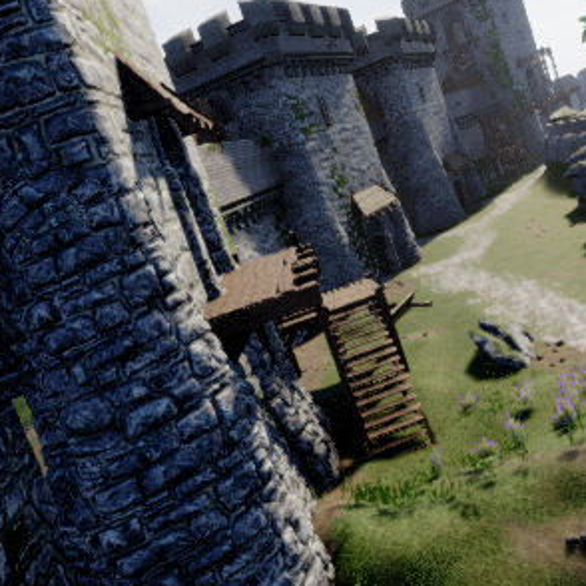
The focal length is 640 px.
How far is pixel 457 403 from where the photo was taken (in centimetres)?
1929

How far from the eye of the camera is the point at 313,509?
15.1 meters

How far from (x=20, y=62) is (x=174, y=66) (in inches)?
1067

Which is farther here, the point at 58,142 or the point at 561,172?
the point at 561,172

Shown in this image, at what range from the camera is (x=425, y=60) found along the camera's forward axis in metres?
54.5

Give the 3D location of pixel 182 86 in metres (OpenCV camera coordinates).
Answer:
(-6.00, -11.58, 35.37)

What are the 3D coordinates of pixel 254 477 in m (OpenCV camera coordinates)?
(-0.54, 2.77, 10.12)

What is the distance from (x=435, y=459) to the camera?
619 inches

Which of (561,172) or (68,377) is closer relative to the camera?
(68,377)

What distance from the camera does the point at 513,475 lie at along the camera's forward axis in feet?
40.8

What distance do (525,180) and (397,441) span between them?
153ft

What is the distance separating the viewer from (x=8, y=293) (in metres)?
9.89

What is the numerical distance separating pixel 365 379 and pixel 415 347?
618 centimetres

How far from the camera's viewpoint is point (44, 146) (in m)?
9.47

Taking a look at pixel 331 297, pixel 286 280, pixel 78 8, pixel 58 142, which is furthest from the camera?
pixel 331 297

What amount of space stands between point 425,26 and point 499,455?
1910 inches

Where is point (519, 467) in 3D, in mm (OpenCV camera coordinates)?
(4601, 3465, 12764)

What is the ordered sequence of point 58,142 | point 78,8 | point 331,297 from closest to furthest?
point 58,142
point 78,8
point 331,297

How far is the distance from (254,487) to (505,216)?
4065 cm

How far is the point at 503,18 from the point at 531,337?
61187mm

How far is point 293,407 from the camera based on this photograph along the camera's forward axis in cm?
1696

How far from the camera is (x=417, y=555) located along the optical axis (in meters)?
11.1

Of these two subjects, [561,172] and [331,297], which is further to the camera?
[561,172]
